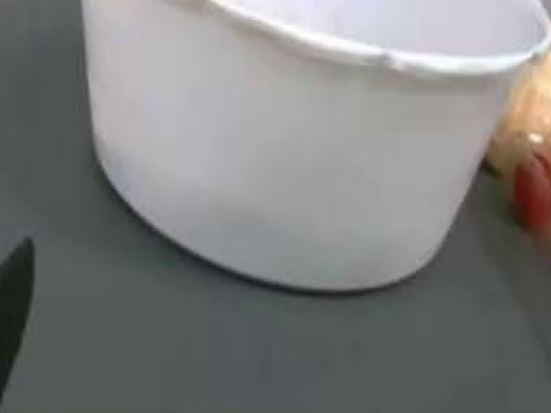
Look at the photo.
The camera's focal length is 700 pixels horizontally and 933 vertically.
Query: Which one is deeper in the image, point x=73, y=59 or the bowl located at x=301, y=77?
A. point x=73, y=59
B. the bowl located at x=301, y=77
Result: A
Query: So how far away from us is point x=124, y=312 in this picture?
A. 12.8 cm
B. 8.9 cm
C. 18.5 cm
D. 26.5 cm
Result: D
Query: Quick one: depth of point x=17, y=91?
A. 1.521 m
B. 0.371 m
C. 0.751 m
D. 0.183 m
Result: B
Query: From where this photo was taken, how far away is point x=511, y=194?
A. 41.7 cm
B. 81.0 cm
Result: A
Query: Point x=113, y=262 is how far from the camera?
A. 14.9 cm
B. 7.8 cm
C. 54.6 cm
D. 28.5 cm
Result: D
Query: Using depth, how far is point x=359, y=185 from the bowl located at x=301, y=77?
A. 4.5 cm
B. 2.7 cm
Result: A
